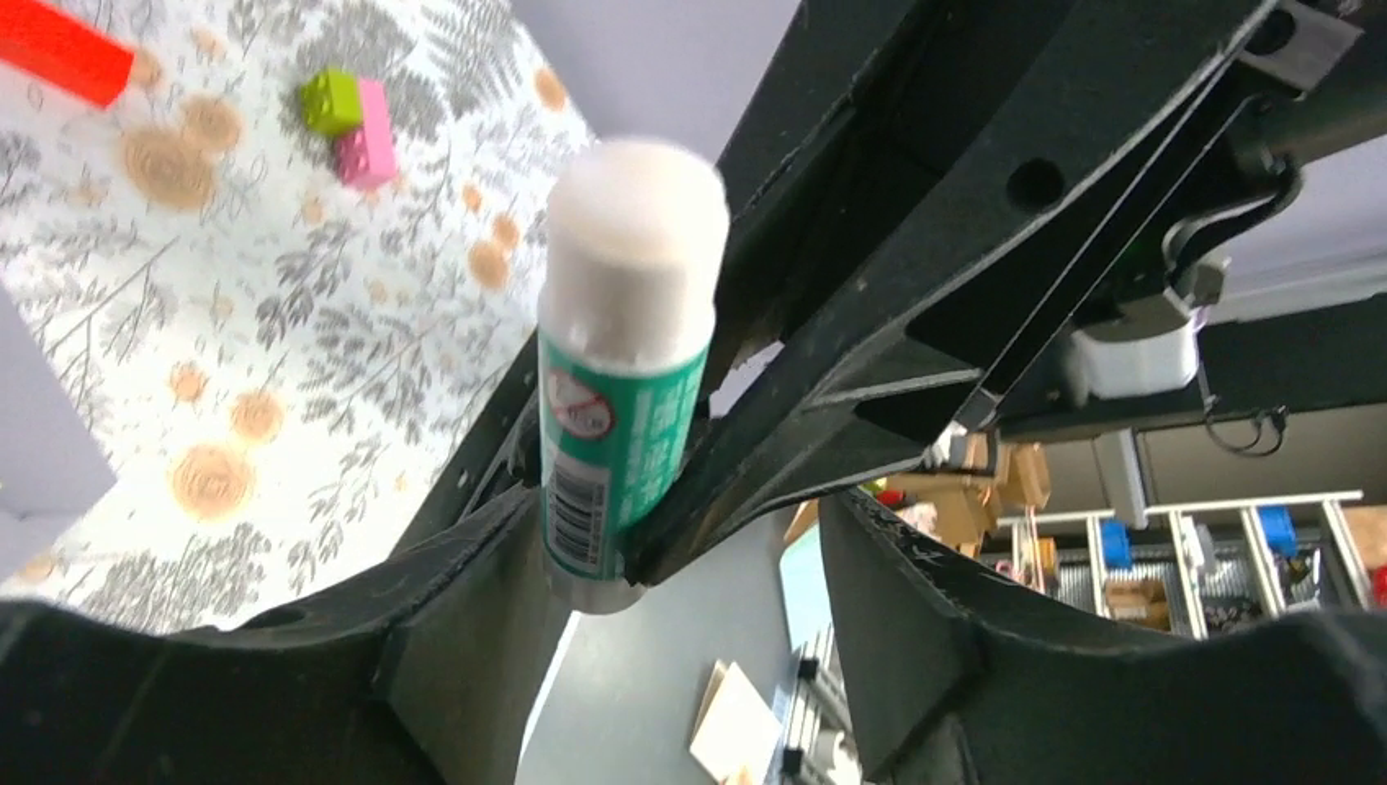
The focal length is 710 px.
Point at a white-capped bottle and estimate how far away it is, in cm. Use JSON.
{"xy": [638, 200], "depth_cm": 6.5}
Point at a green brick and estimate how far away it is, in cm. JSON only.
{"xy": [329, 97], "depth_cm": 43.6}
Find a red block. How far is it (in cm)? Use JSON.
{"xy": [54, 48], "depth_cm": 32.4}
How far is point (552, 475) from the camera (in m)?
0.093
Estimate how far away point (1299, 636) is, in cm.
3.4
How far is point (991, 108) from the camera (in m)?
0.117
